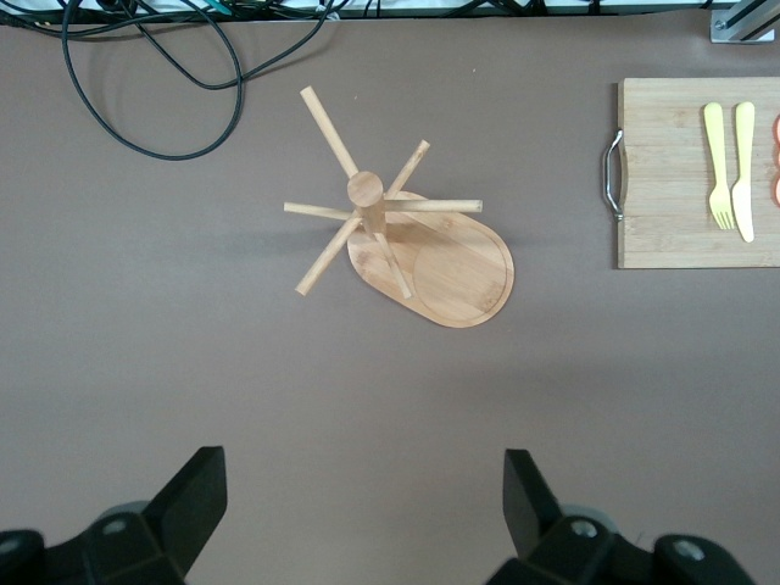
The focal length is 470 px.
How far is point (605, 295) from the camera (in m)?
0.614
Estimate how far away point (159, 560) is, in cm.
8.7
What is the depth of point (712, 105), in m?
0.586
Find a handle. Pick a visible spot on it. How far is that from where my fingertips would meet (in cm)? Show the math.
Where the fingertips would meet: pixel (364, 476), depth ≈ 16.4 cm
Handle: pixel (713, 112), depth ≈ 58.6 cm
Ahead = object depth - fingertip depth = 58.6 - 16.4 = 42.2 cm
Right of the fingertips ≈ 41.1 cm
Down from the fingertips ≈ -29.4 cm
Distance = √(ahead² + right² + down²) = √(42.2² + 41.1² + (-29.4)²) = 65.8 cm
